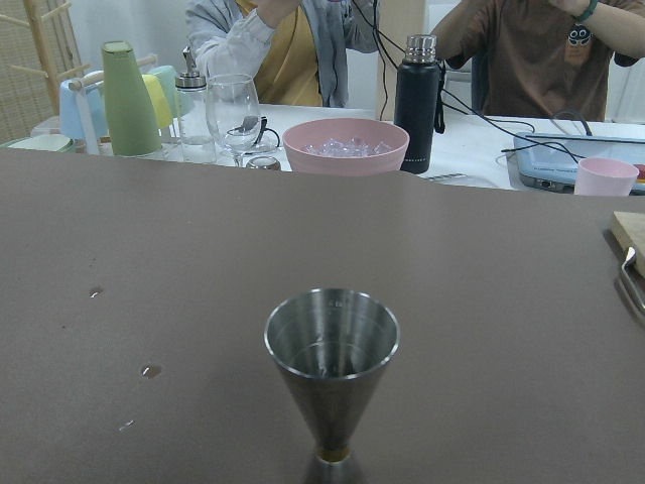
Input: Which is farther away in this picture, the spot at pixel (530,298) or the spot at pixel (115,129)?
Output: The spot at pixel (115,129)
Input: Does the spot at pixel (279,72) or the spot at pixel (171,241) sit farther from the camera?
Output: The spot at pixel (279,72)
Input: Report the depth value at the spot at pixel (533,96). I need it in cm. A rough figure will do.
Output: Around 142 centimeters
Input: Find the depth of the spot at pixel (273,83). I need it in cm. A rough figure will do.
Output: Around 131 centimeters
